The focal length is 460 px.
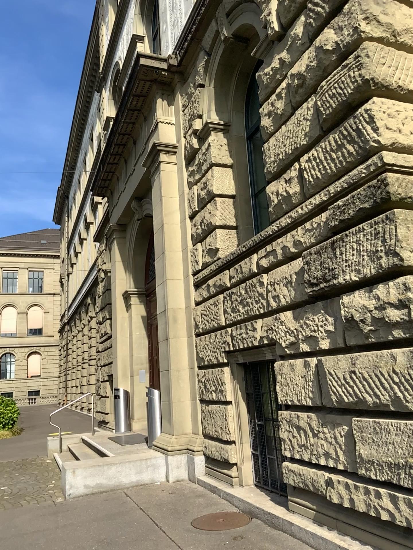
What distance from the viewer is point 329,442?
13.1 feet

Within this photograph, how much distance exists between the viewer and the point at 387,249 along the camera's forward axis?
3.48 m

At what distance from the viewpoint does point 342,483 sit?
3846 mm

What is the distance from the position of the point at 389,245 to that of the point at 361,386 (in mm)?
1136

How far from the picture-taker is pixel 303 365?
4.47 m

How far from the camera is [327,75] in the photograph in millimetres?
4281

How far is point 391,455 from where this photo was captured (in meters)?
3.29

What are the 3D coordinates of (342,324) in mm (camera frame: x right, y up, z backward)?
(1175, -477, -3959)

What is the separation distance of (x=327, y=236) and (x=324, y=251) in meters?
0.14

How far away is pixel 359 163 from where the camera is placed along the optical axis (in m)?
3.94

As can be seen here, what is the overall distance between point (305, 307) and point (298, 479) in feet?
5.44

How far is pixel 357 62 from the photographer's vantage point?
13.0ft

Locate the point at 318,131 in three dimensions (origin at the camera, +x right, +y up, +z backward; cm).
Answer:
(110, 134, -447)

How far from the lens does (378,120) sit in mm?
3773

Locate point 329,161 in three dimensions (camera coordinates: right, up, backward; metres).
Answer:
(1.15, 1.01, -4.28)
